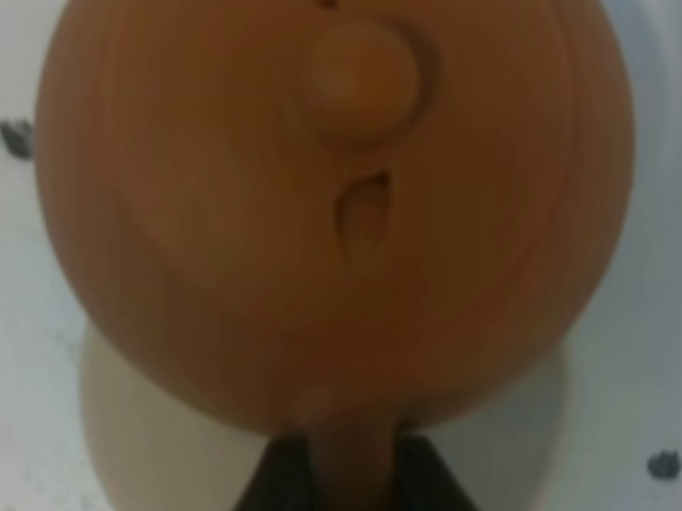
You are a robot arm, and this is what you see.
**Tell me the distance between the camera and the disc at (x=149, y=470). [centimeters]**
approximately 19.9 centimetres

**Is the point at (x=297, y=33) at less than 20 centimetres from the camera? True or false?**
true

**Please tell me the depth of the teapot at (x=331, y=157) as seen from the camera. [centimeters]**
approximately 13.6 centimetres

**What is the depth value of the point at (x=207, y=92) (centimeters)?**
approximately 13.6 centimetres

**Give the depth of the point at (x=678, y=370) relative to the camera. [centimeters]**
approximately 19.5 centimetres

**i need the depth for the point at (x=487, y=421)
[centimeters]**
approximately 19.5 centimetres

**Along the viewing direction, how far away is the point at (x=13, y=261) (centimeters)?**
approximately 20.8 centimetres

